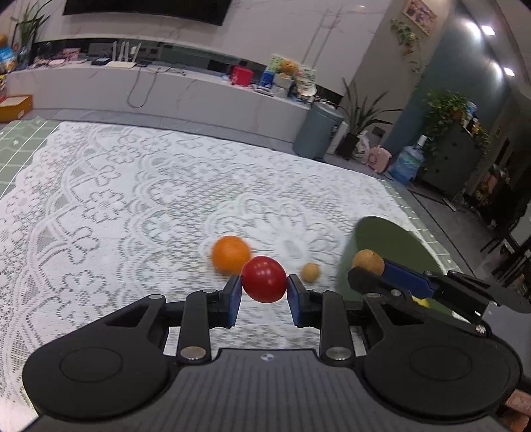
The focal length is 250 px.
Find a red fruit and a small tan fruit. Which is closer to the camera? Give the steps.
Red fruit: at (264, 278), depth ~ 14.5 cm
Small tan fruit: at (310, 271), depth ~ 30.8 cm
Depths: 14.5 < 30.8
Closer to the camera: red fruit
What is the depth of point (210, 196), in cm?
37.8
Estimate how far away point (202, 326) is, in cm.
7.6
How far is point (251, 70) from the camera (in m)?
1.648
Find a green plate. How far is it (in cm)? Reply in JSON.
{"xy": [392, 243], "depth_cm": 37.2}
